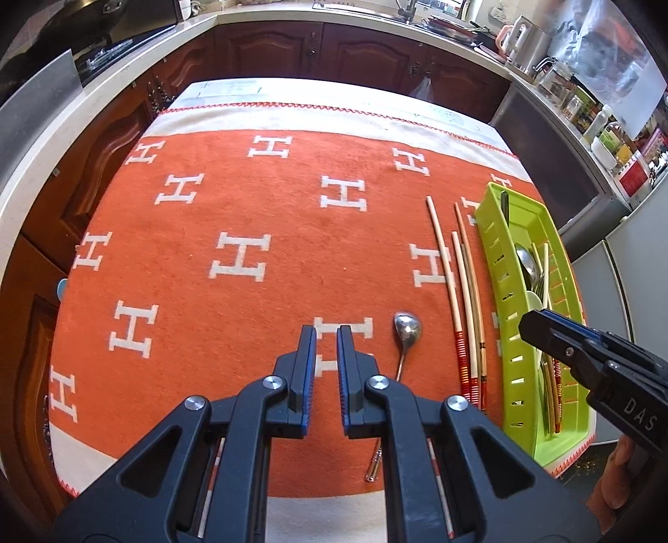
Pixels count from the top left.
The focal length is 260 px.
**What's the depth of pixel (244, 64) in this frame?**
The camera sees pixel (244, 64) at a depth of 65.4 cm.

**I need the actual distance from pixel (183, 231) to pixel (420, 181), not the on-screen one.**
The segment joining pixel (183, 231) and pixel (420, 181) has a length of 26.3 cm.

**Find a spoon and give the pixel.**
(407, 330)

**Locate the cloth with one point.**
(251, 201)

